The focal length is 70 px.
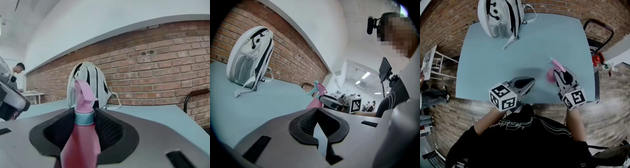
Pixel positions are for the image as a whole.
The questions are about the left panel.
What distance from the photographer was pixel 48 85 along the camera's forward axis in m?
1.29

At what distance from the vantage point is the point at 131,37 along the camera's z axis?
0.66m

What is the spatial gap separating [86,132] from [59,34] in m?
1.38

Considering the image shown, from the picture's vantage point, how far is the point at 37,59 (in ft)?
4.32

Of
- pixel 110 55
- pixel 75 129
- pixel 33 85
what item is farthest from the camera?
pixel 33 85

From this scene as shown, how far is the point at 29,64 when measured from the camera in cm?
166.3

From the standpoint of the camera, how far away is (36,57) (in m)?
1.36

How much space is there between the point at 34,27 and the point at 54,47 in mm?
2285

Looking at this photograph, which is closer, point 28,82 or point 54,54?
point 54,54

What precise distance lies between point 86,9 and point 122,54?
77.0 cm

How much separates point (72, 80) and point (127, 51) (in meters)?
0.57

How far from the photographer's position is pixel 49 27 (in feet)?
3.51

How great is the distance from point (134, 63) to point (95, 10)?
759 millimetres

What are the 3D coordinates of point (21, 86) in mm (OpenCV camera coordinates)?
(-3704, 263, 2055)

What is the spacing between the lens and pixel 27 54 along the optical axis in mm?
1930

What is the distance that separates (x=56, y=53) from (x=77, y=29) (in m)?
0.53

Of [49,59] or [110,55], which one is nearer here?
[110,55]

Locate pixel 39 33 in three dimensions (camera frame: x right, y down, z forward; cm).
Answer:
(-184.9, -146.4, 133.4)

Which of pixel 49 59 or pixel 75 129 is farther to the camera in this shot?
pixel 49 59

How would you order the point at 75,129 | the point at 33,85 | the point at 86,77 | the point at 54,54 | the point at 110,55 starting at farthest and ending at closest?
1. the point at 33,85
2. the point at 54,54
3. the point at 110,55
4. the point at 86,77
5. the point at 75,129

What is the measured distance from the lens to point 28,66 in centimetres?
174.4

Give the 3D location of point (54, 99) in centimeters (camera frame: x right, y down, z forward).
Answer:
(-93.4, 31.6, 119.3)

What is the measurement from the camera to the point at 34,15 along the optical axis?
1039 mm
